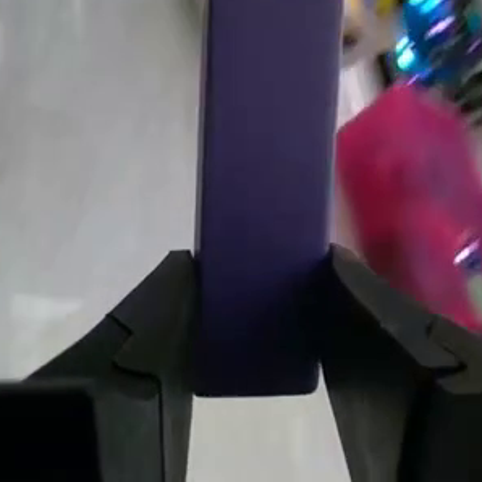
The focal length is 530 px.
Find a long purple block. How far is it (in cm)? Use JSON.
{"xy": [272, 23], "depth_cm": 9.4}
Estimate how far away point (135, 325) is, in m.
0.072
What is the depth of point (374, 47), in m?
0.378
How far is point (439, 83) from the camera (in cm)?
323.8
